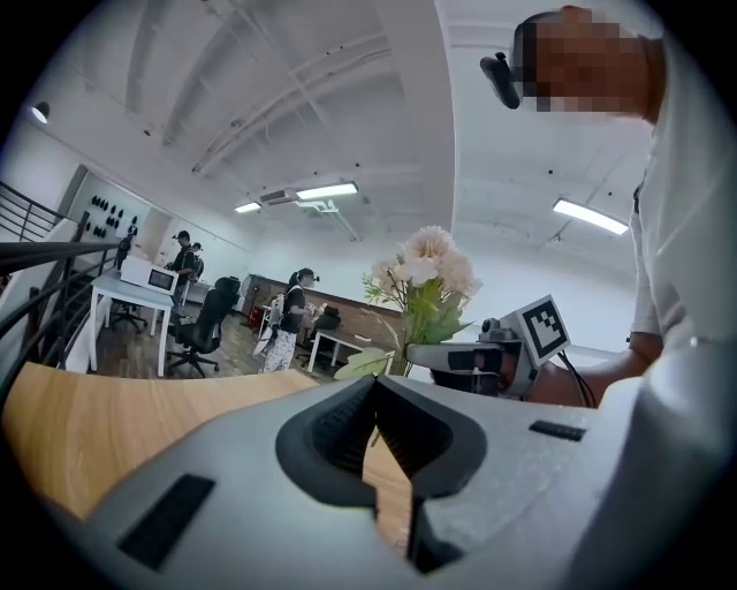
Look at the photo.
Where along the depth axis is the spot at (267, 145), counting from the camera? roughly 2.22 meters
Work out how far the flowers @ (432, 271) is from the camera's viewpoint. roughly 0.17 meters
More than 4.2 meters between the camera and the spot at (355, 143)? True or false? false
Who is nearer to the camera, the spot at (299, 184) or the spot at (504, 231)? the spot at (504, 231)
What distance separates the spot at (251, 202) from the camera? roughly 3.38 meters
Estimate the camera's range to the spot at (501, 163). roughly 1.58 meters
